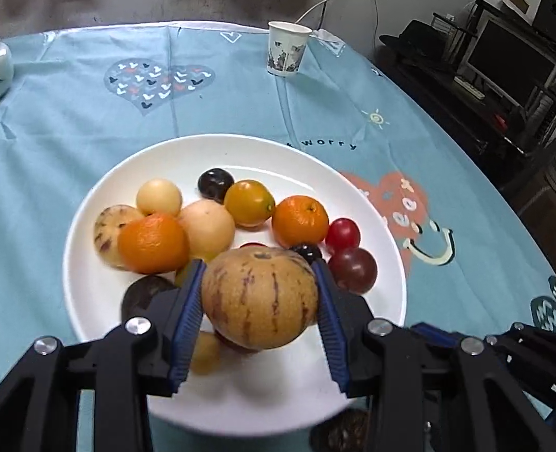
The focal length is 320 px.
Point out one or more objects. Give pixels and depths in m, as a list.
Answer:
- white plate (388,265): 0.255 m
- monitor (511,63): 1.004 m
- paper cup (286,47): 0.445 m
- dark plum (354,269): 0.228 m
- tan striped melon-like fruit (259,297): 0.095 m

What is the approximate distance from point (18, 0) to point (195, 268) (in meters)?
1.175

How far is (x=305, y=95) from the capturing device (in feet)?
1.480

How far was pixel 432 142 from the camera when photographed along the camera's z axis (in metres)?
0.431

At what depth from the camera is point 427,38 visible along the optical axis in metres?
1.007

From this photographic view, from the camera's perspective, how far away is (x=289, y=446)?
174 mm

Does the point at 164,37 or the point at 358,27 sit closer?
the point at 164,37

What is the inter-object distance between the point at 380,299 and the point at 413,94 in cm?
113.0

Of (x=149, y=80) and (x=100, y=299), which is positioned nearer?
(x=100, y=299)

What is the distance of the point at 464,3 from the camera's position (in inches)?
44.70

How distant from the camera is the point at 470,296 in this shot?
0.936 feet

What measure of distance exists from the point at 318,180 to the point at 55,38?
0.555 m

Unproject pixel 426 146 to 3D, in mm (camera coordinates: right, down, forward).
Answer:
(222, -112, 425)

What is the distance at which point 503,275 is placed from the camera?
1.011 feet

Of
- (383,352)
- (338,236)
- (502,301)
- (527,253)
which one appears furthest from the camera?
(527,253)

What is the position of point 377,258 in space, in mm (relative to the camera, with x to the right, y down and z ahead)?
(85, 29, 265)

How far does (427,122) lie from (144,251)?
0.480 metres

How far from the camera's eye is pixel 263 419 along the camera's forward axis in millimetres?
164
